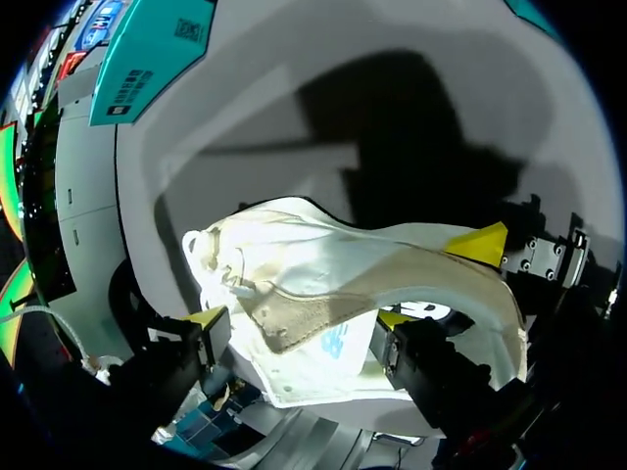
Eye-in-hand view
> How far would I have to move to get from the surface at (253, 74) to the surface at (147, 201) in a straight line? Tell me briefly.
About 37 cm, straight-line.
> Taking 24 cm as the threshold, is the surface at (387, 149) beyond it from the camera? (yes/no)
No
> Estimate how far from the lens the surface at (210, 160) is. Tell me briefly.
Maybe 22 cm.
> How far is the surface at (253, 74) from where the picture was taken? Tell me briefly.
Roughly 17 cm.
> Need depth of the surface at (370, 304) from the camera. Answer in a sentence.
The depth is 7 cm.
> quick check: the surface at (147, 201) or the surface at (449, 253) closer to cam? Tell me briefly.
The surface at (449, 253), by the look of it.
